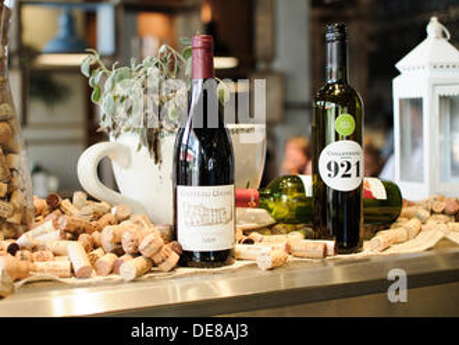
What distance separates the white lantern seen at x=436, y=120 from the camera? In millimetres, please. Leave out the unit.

1546

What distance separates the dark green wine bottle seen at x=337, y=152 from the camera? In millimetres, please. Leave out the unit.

1267

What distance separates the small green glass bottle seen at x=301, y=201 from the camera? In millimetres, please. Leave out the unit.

1402

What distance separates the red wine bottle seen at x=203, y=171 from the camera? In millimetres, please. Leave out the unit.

1223

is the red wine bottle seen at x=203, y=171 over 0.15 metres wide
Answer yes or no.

no

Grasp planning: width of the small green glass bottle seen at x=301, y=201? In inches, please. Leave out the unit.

2.7

